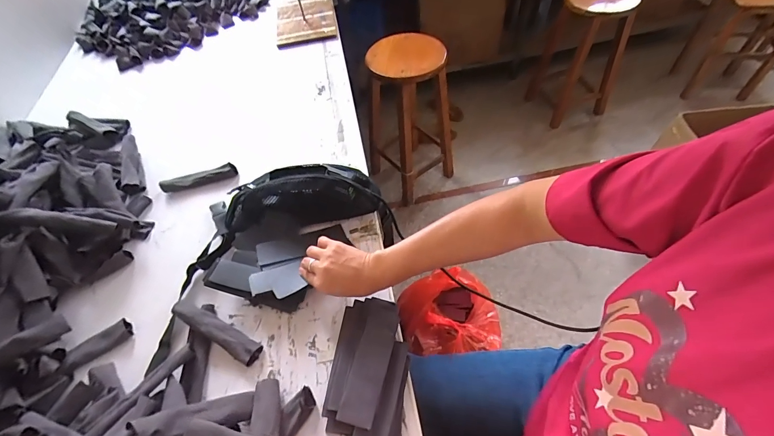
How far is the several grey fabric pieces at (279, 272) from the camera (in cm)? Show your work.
Edge pixels: (277, 240), (278, 299)
Physical size: about 9.6 cm
Size in pixels = sqrt((278 - 277)^2 + (299 - 240)^2) = 59 px
Focal length: about 360 px
Distance = focal length * physical size / size in pixels = 360 * 9.6 / 59 = 58.6 cm
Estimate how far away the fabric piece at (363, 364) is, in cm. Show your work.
Edge pixels: (386, 301), (352, 425)
Physical size: about 17.6 cm
Size in pixels = sqrt((386 - 352)^2 + (425 - 301)^2) = 129 px
Distance = focal length * physical size / size in pixels = 360 * 17.6 / 129 = 49.1 cm
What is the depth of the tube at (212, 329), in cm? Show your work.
Edge pixels: (175, 304), (258, 357)
Physical size: about 14.9 cm
Size in pixels = sqrt((258 - 175)^2 + (357 - 304)^2) = 98 px
Distance = focal length * physical size / size in pixels = 360 * 14.9 / 98 = 54.7 cm
